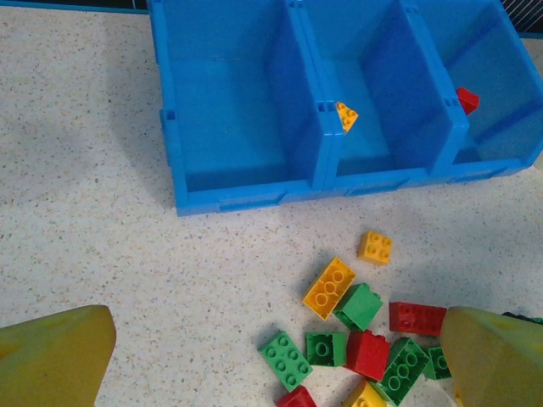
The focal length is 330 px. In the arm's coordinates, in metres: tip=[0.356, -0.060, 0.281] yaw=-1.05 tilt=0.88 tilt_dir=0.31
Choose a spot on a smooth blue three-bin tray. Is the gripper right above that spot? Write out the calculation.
Smooth blue three-bin tray: pixel (257, 72)
Where the gripper would land: (212, 330)
Gap right in the picture ≈ 0.037 m
Gap up in the picture ≈ 0.334 m
Picture right, in the arm's axes = (cos(yaw), sin(yaw)) = (cos(-1.05), sin(-1.05)) = (0.498, -0.867)
Picture up, in the arm's axes = (-sin(yaw), cos(yaw)) = (0.867, 0.498)
Move = gap right × picture right + gap up × picture up = 0.037 × (0.498, -0.867) + 0.334 × (0.867, 0.498) = (0.308, 0.134) m
New position = tip + move = (0.356, -0.060) + (0.308, 0.134) = (0.664, 0.074) m
Length of the move = √(0.308² + 0.134²) = 0.336 m
Lined up (within 0.02 m)? 0.336 ≥ 0.02, so no
